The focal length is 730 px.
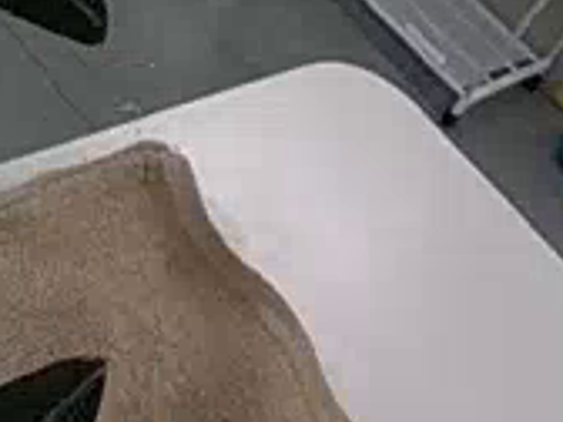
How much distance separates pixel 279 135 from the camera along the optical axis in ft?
1.012

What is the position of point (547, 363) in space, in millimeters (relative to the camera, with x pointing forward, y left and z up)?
(279, -106, -61)

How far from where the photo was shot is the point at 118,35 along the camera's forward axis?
5.009 feet

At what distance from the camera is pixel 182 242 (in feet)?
0.807

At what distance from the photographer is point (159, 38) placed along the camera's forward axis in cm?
155.8

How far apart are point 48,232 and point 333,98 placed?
146 millimetres

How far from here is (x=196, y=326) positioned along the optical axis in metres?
0.235

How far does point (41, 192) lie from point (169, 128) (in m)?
0.062

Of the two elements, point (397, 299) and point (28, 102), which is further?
point (28, 102)

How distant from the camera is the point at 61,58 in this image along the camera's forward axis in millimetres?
1444

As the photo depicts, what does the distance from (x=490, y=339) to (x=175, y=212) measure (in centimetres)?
13.0

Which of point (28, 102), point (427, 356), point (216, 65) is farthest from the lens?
point (216, 65)

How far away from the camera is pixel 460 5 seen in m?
1.909

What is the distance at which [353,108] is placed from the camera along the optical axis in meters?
0.332

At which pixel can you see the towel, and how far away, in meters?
[226, 416], 0.219 meters

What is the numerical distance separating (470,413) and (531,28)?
181.3 centimetres

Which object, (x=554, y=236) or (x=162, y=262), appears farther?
(x=554, y=236)

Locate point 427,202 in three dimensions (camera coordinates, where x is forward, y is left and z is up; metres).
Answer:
(0.311, -0.064, 0.004)
